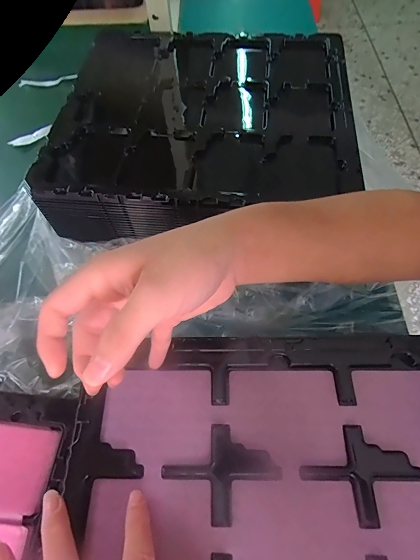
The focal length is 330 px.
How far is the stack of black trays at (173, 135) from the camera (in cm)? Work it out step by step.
Endpoints: (25, 178), (356, 129)
Real size ≈ 45.8 cm
Size in pixels = √((356 − 25)² + (178 − 129)²) = 335 px
Distance from the camera = focal length × real size ÷ size in pixels = 330 × 45.8 ÷ 335 = 45.1 cm
